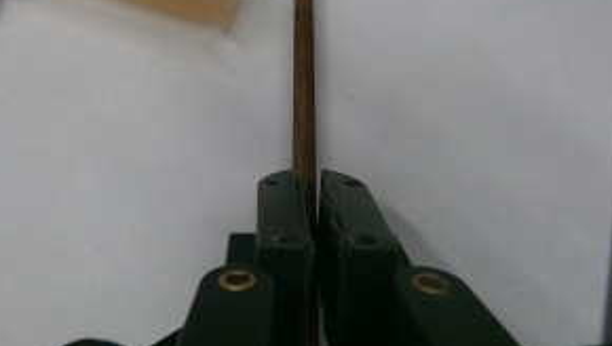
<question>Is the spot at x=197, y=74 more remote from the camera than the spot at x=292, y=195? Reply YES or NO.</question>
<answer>YES.</answer>
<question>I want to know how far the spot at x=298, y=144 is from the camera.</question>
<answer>In this image, the depth of the spot at x=298, y=144 is roughly 119 millimetres.</answer>
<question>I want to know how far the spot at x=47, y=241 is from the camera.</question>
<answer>Relative to the camera, the spot at x=47, y=241 sits at a depth of 109 millimetres.</answer>
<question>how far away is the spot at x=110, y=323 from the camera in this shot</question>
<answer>The z-distance from the camera to the spot at x=110, y=323 is 103 millimetres.</answer>
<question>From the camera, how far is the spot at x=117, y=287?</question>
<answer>The camera is separated from the spot at x=117, y=287 by 106 millimetres.</answer>
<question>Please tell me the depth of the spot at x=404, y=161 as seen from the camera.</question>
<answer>The range from the camera to the spot at x=404, y=161 is 120 millimetres.</answer>
